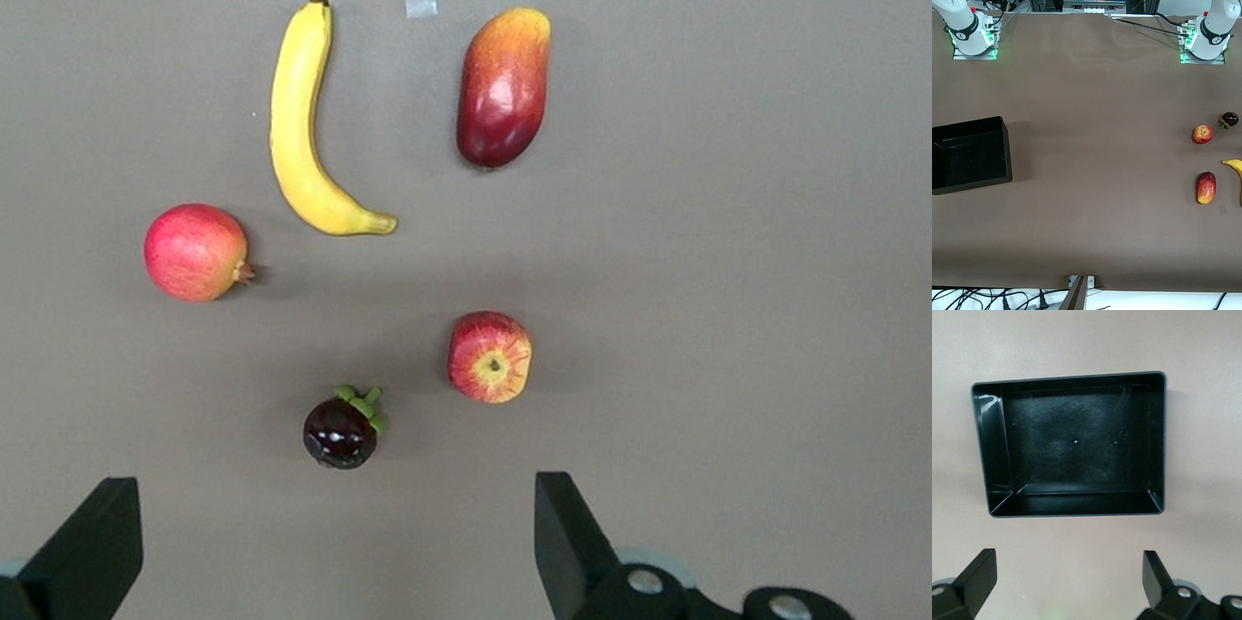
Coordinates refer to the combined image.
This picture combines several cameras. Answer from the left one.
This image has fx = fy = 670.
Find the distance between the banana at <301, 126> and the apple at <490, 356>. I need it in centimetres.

It comes to 22.8 centimetres.

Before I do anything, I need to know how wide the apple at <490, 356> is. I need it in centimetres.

That'd be about 6.3 centimetres.

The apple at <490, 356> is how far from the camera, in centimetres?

Somewhere near 50.8 centimetres.

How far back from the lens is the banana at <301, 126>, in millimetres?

That's 519 millimetres.

